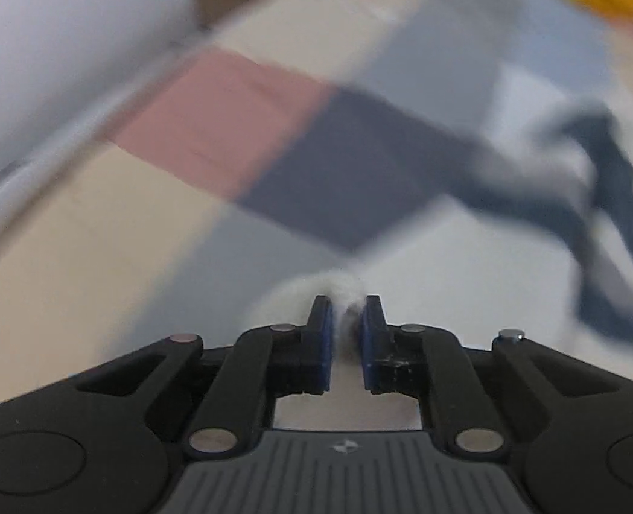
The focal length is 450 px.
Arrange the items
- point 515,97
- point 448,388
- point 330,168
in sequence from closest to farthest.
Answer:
point 448,388 < point 330,168 < point 515,97

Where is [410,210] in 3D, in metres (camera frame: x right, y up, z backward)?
(0.069, 0.034, -0.327)

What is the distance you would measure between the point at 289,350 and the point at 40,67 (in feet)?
3.244

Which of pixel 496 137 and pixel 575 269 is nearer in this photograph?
pixel 575 269

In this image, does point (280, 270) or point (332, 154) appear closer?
point (280, 270)

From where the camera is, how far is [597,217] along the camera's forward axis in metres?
0.312

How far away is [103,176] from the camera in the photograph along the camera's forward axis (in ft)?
1.073

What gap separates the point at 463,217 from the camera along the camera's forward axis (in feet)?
1.067

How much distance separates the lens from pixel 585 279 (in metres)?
0.280

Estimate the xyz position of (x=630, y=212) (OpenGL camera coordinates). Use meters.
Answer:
(0.270, 0.031, -0.319)

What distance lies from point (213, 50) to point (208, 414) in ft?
1.477

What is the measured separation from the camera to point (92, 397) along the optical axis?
0.070 meters

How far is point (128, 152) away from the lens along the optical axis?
34.3cm

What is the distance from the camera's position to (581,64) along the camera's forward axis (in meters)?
0.502

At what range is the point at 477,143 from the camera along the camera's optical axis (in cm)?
37.8

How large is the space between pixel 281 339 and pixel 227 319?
17.2 centimetres

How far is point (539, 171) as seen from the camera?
0.352 metres

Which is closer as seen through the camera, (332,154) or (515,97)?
(332,154)

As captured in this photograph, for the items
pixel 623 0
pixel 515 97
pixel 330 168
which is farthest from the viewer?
pixel 623 0

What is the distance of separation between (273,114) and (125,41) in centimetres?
80.6

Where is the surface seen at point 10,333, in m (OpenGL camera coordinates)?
(-0.198, -0.056, -0.241)

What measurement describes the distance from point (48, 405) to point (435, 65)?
0.485 m
